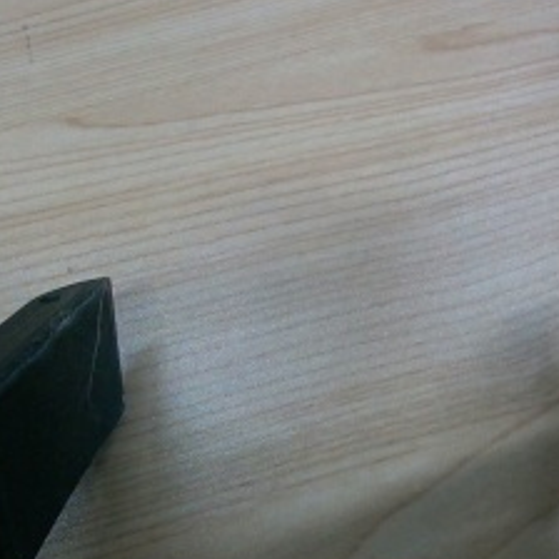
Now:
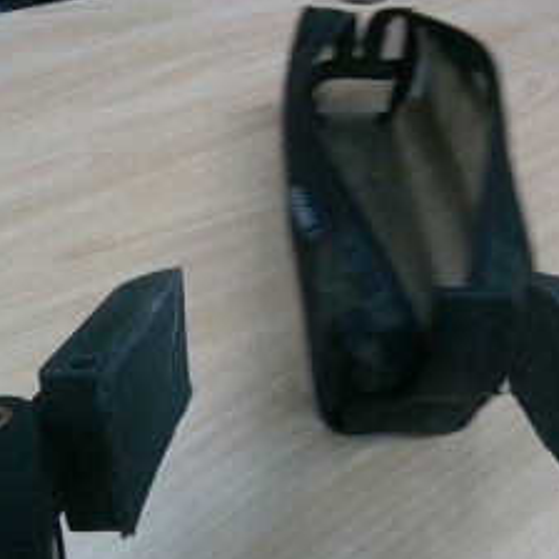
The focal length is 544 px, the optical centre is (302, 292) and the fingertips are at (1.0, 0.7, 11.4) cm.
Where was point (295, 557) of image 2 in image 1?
out of view
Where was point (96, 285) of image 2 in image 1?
[483, 102]
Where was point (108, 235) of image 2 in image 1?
[495, 22]
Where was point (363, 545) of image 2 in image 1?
out of view
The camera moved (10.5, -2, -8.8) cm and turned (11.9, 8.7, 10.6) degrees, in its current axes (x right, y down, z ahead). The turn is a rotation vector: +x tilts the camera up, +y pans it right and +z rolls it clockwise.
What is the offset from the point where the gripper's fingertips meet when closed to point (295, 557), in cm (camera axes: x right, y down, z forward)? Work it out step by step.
Same point in image 1: out of view, so can't triangulate
Estimated depth ≈ 16.7 cm
Right of the camera = (x − centre x) × depth ÷ focal length = (295 − 302) × 16.7 ÷ 544 = -0.2 cm
Down from the camera = (y − centre y) × depth ÷ focal length = (557 − 292) × 16.7 ÷ 544 = 8.1 cm
From the fingertips = (right, down, depth) − fingertips = (-0.2, 8.1, 16.7) − (1.0, 0.7, 11.4) = (-1.2, 7.4, 5.3) cm
Between the fingers? no
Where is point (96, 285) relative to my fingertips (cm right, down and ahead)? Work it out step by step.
Same point in image 1: (483, 102)
Lens distortion: small
Corrected for the turn = (483, 102) rotated by (-11.9, -8.7, -10.6) degrees = (364, 206)
Disparity in x = 364 − 96 = 268 px
Pixels from centre = 364 − 302 = 62 px
Depth = (focal length × move right − pixels from centre × move ahead) ÷ disparity = (544 × 10.5 − 62 × (-8.8)) ÷ 268 = (5712 − (-545.6)) ÷ 268 = 6257.6 ÷ 268 = 23.3 cm
Right of the camera = (x − centre x) × depth ÷ focal length = (96 − 302) × 23.3 ÷ 544 = -8.8 cm
Down from the camera = (y − centre y) × depth ÷ focal length = (285 − 292) × 23.3 ÷ 544 = -0.3 cm
From the fingertips = (right, down, depth) − fingertips = (-8.8, -0.3, 23.3) − (1.0, 0.7, 11.4) = (-9.8, -1.0, 11.9) cm
Between the fingers? no
